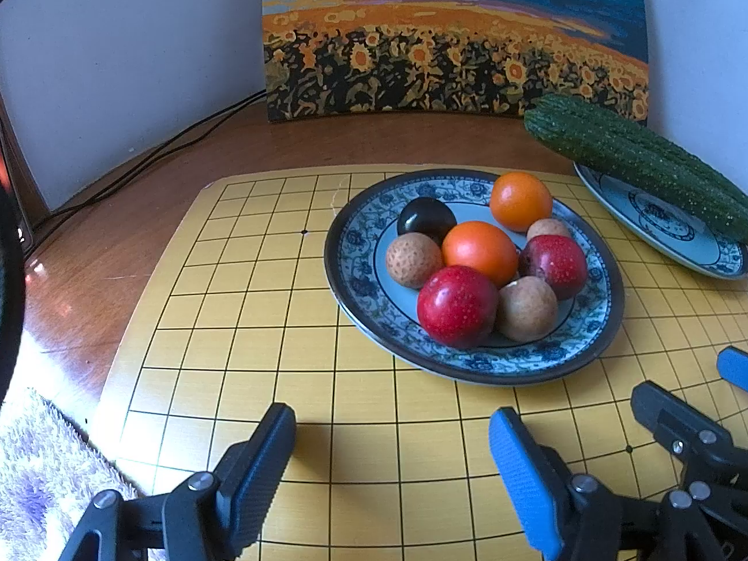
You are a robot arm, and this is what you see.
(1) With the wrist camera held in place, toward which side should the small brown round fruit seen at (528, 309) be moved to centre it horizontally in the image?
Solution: left
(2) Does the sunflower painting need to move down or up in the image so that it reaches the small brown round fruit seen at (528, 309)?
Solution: down
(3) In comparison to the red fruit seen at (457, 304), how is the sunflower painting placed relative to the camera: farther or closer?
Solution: farther
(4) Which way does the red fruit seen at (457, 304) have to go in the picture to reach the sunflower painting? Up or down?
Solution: up
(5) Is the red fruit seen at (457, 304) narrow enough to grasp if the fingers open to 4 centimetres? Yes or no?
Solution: yes
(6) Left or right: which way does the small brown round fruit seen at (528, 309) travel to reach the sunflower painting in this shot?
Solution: left
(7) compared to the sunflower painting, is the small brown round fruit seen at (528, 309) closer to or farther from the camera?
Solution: closer
